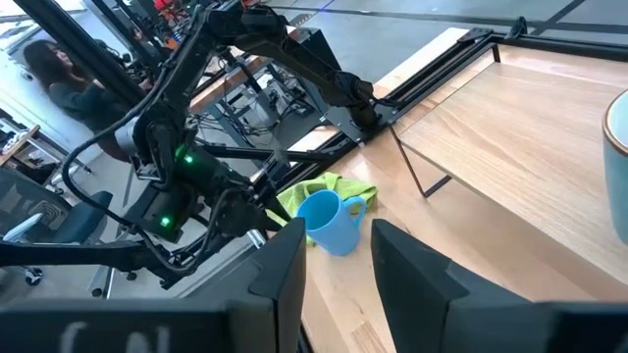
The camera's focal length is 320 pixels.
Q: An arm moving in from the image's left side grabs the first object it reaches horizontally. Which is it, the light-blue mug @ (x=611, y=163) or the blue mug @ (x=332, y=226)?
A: the blue mug
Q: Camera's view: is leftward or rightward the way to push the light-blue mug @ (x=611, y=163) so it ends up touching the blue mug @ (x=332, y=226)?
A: leftward
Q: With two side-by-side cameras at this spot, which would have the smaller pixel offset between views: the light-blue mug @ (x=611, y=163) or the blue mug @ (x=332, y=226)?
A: the blue mug
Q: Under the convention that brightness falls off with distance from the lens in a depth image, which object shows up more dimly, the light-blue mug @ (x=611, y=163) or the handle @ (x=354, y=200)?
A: the handle
